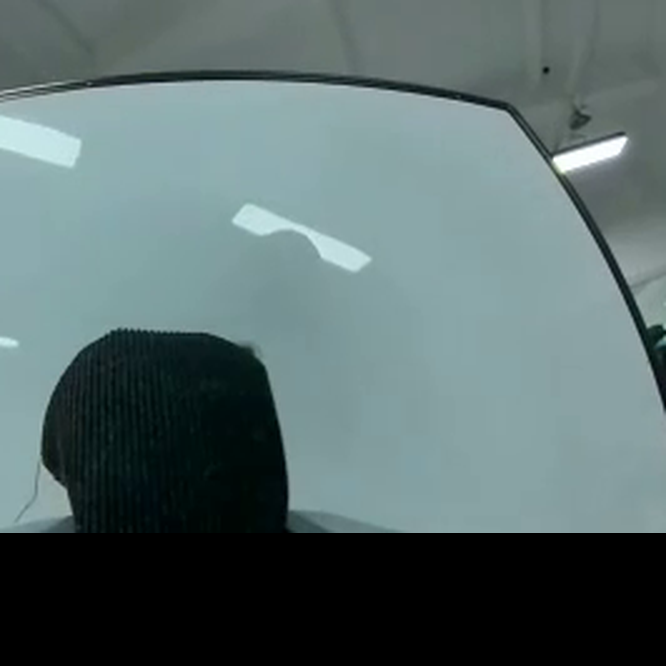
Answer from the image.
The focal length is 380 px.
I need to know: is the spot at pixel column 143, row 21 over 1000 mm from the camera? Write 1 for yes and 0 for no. 1
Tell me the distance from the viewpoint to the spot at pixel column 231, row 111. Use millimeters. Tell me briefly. Roughly 358 mm.
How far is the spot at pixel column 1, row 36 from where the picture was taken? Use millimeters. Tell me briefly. The spot at pixel column 1, row 36 sits about 1485 mm away.
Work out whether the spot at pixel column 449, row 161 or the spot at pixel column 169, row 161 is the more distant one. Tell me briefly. The spot at pixel column 449, row 161 is more distant.
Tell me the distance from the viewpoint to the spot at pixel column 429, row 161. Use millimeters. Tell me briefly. Maybe 396 mm.
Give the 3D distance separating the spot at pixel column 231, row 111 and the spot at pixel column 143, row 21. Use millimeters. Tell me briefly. About 2175 mm.
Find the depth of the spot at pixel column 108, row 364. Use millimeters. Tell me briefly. Looks like 78 mm.
